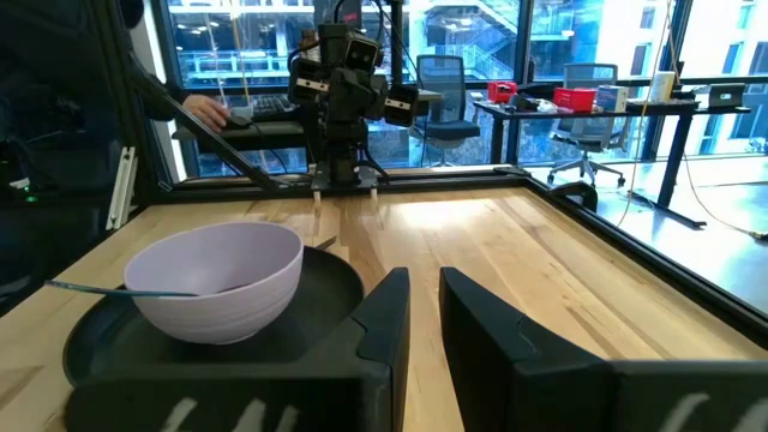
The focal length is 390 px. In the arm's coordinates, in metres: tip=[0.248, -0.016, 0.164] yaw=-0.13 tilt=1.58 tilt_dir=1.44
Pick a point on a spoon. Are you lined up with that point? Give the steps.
Spoon: at (129, 294)
Going straight down, the gripper lands: below the picture
Offset right in the picture ≈ -0.204 m
Offset up in the picture ≈ 0.150 m
Picture right, in the arm's axes = (cos(yaw), sin(yaw)) = (cos(-0.13), sin(-0.13)) = (0.992, -0.130)
Picture up, in the arm's axes = (-sin(yaw), cos(yaw)) = (0.130, 0.992)
Move = offset right * picture right + offset up * picture up = -0.204 * (0.992, -0.130) + 0.150 * (0.130, 0.992) = (-0.183, 0.175) m
Target = tip + move = (0.248, -0.016) + (-0.183, 0.175) = (0.065, 0.159) m
Distance to move = sqrt((-0.183)^2 + 0.175^2) = 0.253 m
Lined up (within 0.02 m)? 0.253 >= 0.02, so no
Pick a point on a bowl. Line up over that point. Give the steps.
Bowl: at (211, 258)
Going straight down, the gripper lands: below the picture
Offset right in the picture ≈ -0.197 m
Offset up in the picture ≈ 0.265 m
Picture right, in the arm's axes = (cos(yaw), sin(yaw)) = (cos(-0.13), sin(-0.13)) = (0.992, -0.130)
Picture up, in the arm's axes = (-sin(yaw), cos(yaw)) = (0.130, 0.992)
Move = offset right * picture right + offset up * picture up = -0.197 * (0.992, -0.130) + 0.265 * (0.130, 0.992) = (-0.161, 0.288) m
Target = tip + move = (0.248, -0.016) + (-0.161, 0.288) = (0.087, 0.272) m
Distance to move = sqrt((-0.161)^2 + 0.288^2) = 0.330 m
Lined up to begin with (within 0.02 m)? 0.330 >= 0.02, so no
